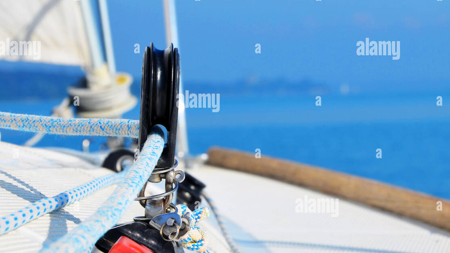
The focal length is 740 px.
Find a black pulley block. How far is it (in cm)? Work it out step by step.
Position in the image: (159, 99)
Edge pixels: (153, 44), (161, 168)
Span in the image = √((161 - 153)² + (168 - 44)²) = 124 px
True span ≈ 7.7 cm
Distance from the camera = focal length × true span / span in the image = 740 × 7.7 / 124 = 46.0 cm
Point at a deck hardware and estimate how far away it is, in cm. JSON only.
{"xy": [160, 203], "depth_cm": 48.3}
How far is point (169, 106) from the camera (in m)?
0.458
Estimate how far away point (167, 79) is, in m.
0.451
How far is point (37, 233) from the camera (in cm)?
45.7
